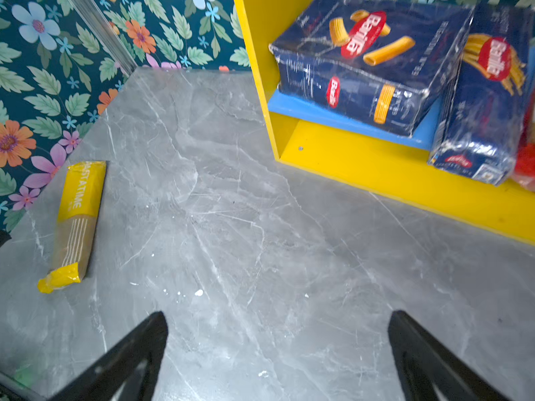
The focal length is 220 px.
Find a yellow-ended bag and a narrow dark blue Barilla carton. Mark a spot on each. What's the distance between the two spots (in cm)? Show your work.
Yellow-ended bag: pixel (84, 177), depth: about 49.2 cm
Narrow dark blue Barilla carton: pixel (367, 57), depth: about 25.6 cm
Offset in the image plane: about 53.7 cm
Depth offset = 49.2 - 25.6 = 23.6 cm
Straight-line distance = sqrt(offset in the image plane^2 + depth offset^2) = sqrt(53.7^2 + 23.6^2) = 58.7 cm
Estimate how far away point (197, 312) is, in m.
0.359
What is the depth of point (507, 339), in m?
0.287
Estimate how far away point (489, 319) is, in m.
0.299
